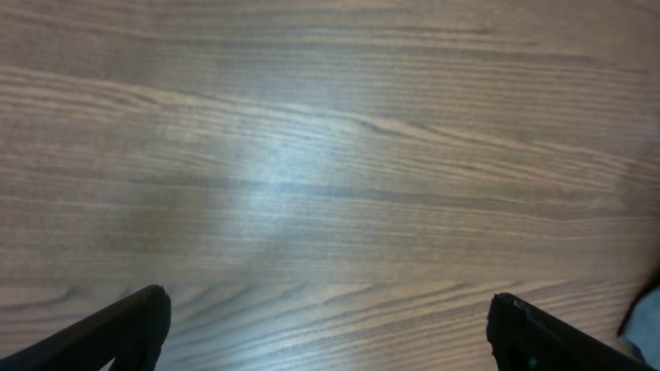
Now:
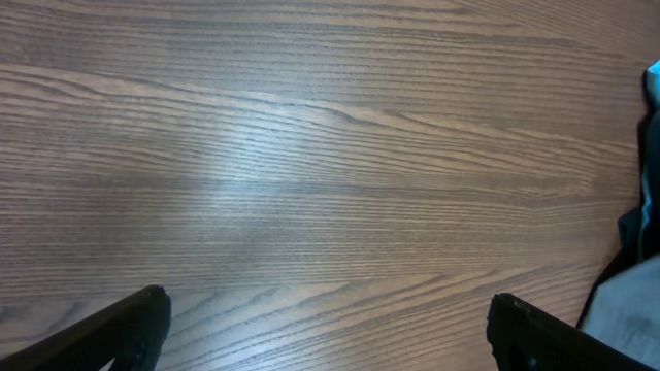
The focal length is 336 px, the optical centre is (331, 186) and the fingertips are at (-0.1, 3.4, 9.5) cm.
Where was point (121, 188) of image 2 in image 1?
[171, 186]
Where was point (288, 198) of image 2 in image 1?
[318, 200]
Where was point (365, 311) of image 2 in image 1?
[389, 314]
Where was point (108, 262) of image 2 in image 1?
[157, 252]
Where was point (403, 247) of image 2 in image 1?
[427, 253]
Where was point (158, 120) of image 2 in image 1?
[205, 127]
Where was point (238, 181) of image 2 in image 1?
[273, 183]
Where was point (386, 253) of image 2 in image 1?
[410, 257]
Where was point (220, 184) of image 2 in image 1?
[257, 186]
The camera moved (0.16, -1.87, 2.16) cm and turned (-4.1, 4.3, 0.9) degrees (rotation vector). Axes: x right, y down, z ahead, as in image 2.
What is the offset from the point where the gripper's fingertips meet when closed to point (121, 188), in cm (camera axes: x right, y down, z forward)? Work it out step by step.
In image 1: (171, 186)
Lens distortion: small
Without the rotation = (171, 186) rotated by (4.1, -4.3, -0.9) degrees = (138, 164)
Disparity in y = 164 - 188 = -24 px
Pixels from centre = 164 - 186 = -22 px
Depth = (focal length · move down - pixels from centre · move ahead) / disparity = (336 · (-1.87) - (-22) · 2.16) / (-24) = (-628.32 - (-47.52)) / (-24) = -580.8 / (-24) = 24.2 cm
Right of the camera ≈ -15.3 cm
Down from the camera ≈ 0.1 cm
From the fingertips = (right, down, depth) - fingertips = (-15.3, 0.1, 24.2) - (-0.1, 3.4, 9.5) = (-15.2, -3.3, 14.7) cm
Would the fingertips close on that exact spot? no
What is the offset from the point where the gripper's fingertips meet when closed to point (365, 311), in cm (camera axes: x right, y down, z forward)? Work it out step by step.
In image 1: (389, 314)
Lens distortion: small
Without the rotation = (389, 314) rotated by (4.1, -4.3, -0.9) degrees = (364, 285)
Disparity in y = 285 - 311 = -26 px
Pixels from centre = 285 - 186 = 99 px
Depth = (focal length · move down - pixels from centre · move ahead) / disparity = (336 · (-1.87) - 99 · 2.16) / (-26) = (-628.32 - 213.84) / (-26) = -842.16 / (-26) = 32.4 cm
Right of the camera = (x - centre x) · depth / focal length = (365 - 331) · 32.4 / 336 = 3.3 cm
Down from the camera = (y - centre y) · depth / focal length = (311 - 186) · 32.4 / 336 = 12.1 cm
From the fingertips = (right, down, depth) - fingertips = (3.3, 12.1, 32.4) - (-0.1, 3.4, 9.5) = (3.4, 8.7, 22.9) cm
Would the fingertips close on that exact spot? no
